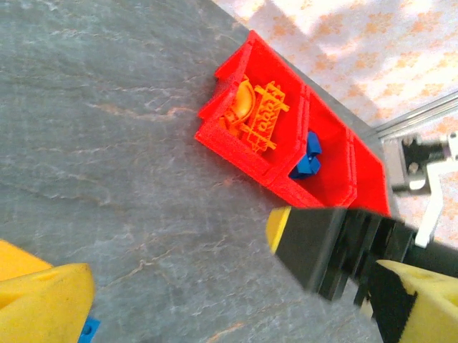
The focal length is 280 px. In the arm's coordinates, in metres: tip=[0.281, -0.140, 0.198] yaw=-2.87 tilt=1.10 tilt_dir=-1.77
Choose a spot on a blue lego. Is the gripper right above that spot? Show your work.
Blue lego: at (308, 167)
Where the gripper would land: (75, 297)
Error right in the image ≈ 0.284 m
Error up in the image ≈ 0.194 m
Image right, in the arm's axes = (cos(yaw), sin(yaw)) = (cos(-2.87), sin(-2.87)) = (-0.963, -0.268)
Image up, in the arm's axes = (-sin(yaw), cos(yaw)) = (0.268, -0.963)
Move = error right × image right + error up × image up = 0.284 × (-0.963, -0.268) + 0.194 × (0.268, -0.963) = (-0.221, -0.263) m
Goal = tip + move = (0.281, -0.140) + (-0.221, -0.263) = (0.060, -0.403) m
Length of the move = √((-0.221)² + (-0.263)²) = 0.344 m
Lined up (within 0.02 m)? 0.344 ≥ 0.02, so no
